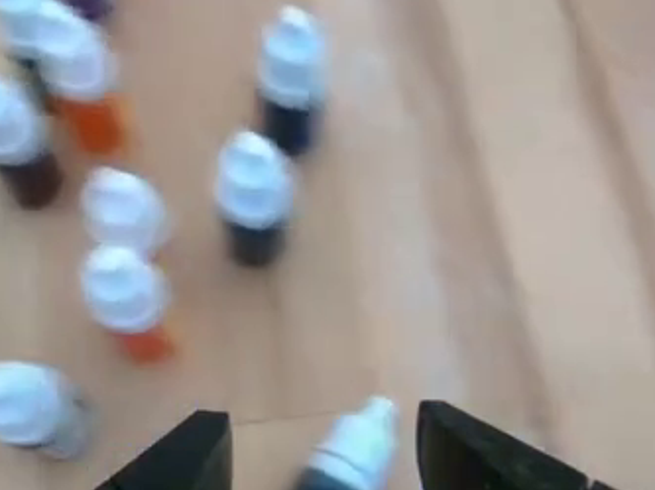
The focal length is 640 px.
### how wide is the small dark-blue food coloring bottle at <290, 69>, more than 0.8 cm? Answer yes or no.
Yes.

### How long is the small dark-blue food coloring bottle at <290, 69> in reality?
~4.4 cm.

